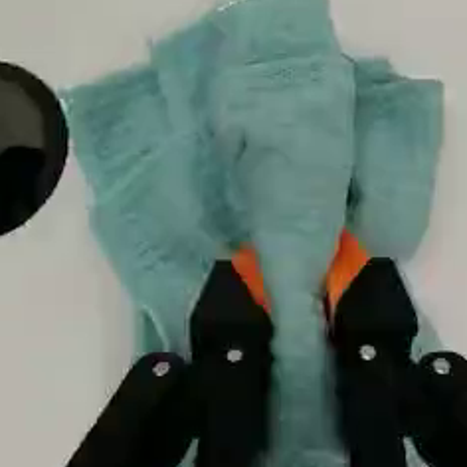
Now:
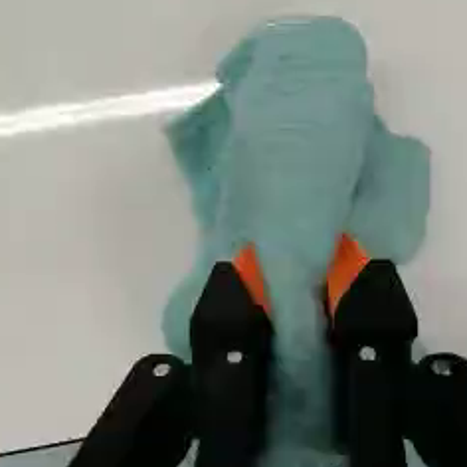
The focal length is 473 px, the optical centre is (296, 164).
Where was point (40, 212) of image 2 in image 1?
hidden
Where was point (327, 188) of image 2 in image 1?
moved
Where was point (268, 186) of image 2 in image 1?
moved
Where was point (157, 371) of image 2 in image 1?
on the gripper
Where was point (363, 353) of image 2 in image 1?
on the gripper
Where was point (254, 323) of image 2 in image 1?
on the gripper
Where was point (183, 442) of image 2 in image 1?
on the gripper
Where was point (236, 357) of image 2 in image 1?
on the gripper
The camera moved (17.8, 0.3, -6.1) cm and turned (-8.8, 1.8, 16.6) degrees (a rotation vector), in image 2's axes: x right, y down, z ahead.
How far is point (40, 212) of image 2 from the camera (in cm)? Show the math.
In image 1: hidden, so can't triangulate
Depth by eye ≈ 28.1 cm
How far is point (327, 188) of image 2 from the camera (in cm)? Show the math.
In image 1: it moved, so can't triangulate
Depth by eye ≈ 14.7 cm
